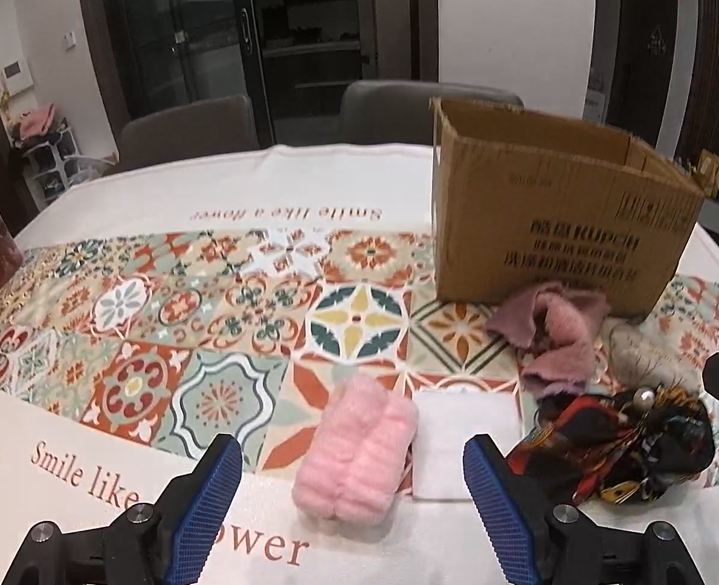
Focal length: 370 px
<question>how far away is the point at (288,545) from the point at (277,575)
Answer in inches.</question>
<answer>0.8 inches</answer>
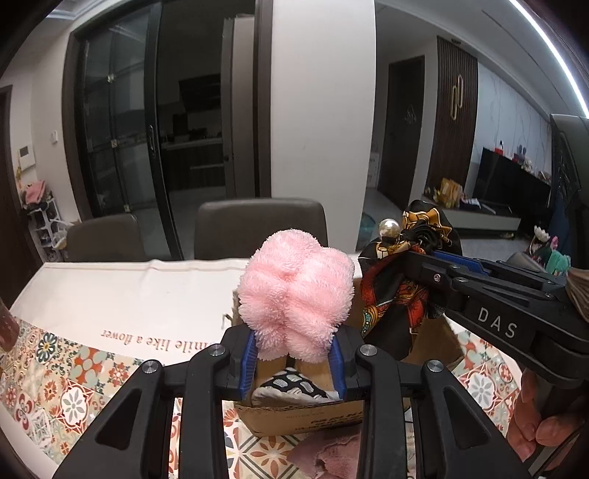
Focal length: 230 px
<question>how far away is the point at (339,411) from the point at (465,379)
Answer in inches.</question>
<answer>11.8 inches</answer>
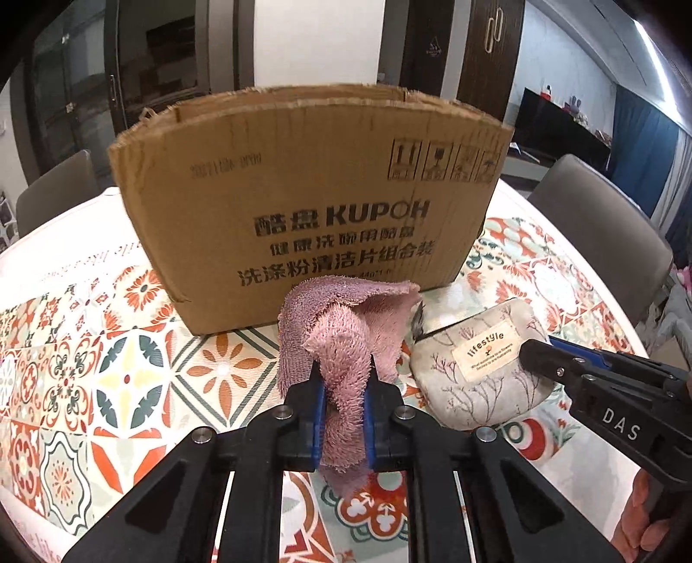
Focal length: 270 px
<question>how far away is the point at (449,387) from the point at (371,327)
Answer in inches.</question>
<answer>3.0 inches</answer>
